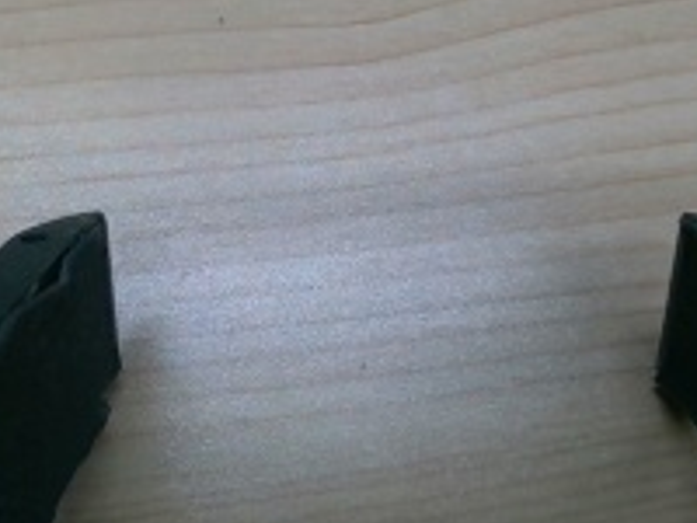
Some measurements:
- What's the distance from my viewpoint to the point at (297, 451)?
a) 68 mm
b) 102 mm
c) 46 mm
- b
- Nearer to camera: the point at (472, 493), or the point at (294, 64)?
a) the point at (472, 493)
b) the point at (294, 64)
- a
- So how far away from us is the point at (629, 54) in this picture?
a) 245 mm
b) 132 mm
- b
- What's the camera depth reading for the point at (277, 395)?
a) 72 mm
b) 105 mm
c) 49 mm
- b
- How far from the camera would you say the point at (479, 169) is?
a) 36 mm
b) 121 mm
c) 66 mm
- b
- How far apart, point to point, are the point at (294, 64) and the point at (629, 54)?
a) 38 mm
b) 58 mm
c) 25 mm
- b
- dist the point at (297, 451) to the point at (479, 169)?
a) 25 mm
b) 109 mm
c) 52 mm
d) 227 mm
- c
